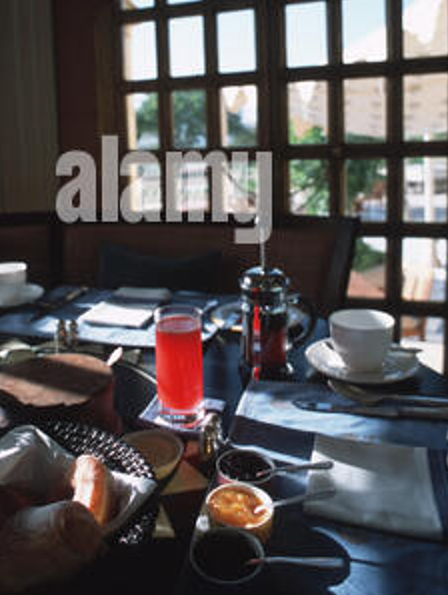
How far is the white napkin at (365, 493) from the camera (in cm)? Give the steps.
Opposite edges: (306, 485), (436, 500)
Physical span across the line of sight ≈ 11.6 cm
Span in pixels = sqrt((436 - 306)^2 + (500 - 485)^2) = 131 px
Focal length ≈ 560 px
Depth = focal length * physical span / span in pixels = 560 * 11.6 / 131 = 49.6 cm
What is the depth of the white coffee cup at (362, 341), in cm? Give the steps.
Opposite edges: (329, 333), (394, 333)
Physical span across the line of sight ≈ 8.8 cm
Span in pixels = 394 - 329 = 65 px
Depth = focal length * physical span / span in pixels = 560 * 8.8 / 65 = 75.8 cm
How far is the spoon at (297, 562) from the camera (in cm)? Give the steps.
Opposite edges: (248, 563), (345, 563)
Physical span across the line of sight ≈ 7.3 cm
Span in pixels = 345 - 248 = 97 px
Depth = focal length * physical span / span in pixels = 560 * 7.3 / 97 = 42.1 cm
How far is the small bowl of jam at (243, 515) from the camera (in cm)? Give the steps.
Opposite edges: (204, 499), (274, 518)
Physical span across the line of sight ≈ 6.0 cm
Span in pixels = sqrt((274 - 204)^2 + (518 - 499)^2) = 73 px
Depth = focal length * physical span / span in pixels = 560 * 6.0 / 73 = 46.0 cm
